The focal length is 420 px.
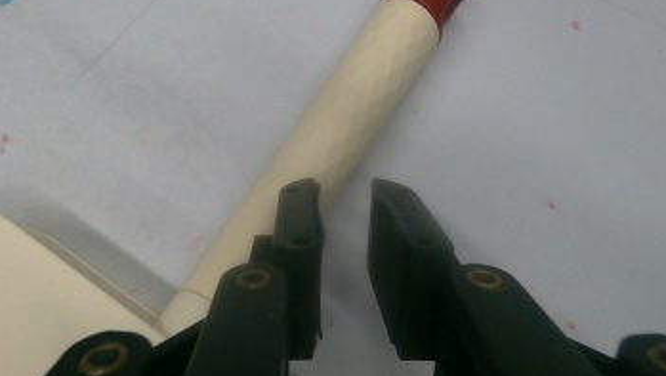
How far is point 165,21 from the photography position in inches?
5.82

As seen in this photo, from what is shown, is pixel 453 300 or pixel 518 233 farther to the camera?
pixel 518 233

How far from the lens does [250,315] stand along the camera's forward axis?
61mm

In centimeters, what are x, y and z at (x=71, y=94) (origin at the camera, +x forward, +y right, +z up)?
(13.6, -8.8, 3.2)

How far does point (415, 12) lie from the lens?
5.25 inches

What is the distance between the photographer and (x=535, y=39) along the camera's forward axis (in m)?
0.156

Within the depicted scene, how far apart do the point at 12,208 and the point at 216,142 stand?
0.214ft

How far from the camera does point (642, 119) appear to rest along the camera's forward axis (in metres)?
0.147

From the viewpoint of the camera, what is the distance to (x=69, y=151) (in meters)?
0.129

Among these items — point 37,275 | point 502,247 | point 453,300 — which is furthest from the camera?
point 502,247

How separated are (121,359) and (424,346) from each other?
52 mm

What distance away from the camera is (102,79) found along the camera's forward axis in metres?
0.138

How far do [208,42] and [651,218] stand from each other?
0.514ft

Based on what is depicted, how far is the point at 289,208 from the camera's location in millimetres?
86

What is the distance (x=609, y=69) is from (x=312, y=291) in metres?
0.142

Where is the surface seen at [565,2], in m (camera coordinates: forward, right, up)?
(0.163, 0.087, 0.070)

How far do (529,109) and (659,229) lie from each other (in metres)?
0.054

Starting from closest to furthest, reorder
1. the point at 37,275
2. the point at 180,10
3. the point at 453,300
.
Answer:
the point at 453,300 < the point at 37,275 < the point at 180,10

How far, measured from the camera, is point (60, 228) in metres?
0.120

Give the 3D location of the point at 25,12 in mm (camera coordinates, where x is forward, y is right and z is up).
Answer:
(146, -111, 64)

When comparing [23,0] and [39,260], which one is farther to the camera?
[23,0]

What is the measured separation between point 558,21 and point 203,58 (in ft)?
0.427

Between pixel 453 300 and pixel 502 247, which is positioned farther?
pixel 502 247
